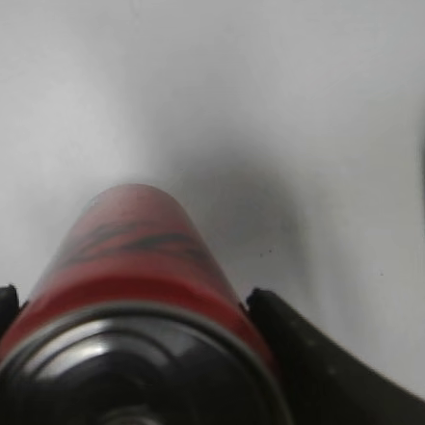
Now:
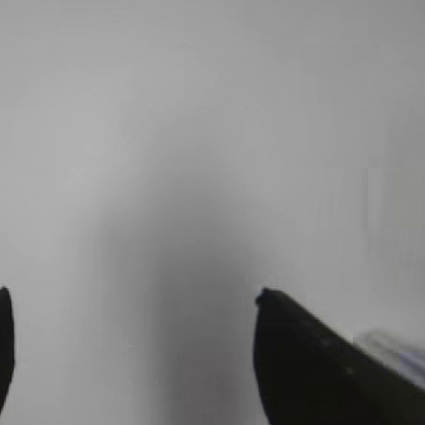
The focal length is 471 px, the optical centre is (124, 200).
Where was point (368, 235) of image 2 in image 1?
hidden
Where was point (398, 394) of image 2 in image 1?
on the gripper
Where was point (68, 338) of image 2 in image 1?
out of view
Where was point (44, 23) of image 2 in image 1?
out of view
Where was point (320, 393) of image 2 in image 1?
on the gripper
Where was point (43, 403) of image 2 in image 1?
out of view
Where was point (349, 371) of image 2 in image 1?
on the gripper
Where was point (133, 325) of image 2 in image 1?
out of view
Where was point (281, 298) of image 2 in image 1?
on the gripper
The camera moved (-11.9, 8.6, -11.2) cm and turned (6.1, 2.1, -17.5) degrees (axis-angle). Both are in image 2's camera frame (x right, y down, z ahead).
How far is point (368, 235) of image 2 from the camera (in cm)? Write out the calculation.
Same point in image 1: hidden, so can't triangulate
Estimated depth ~ 34.5 cm
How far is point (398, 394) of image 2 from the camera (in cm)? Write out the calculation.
Same point in image 1: it moves with the camera, so can't triangulate
Estimated depth ~ 7.3 cm
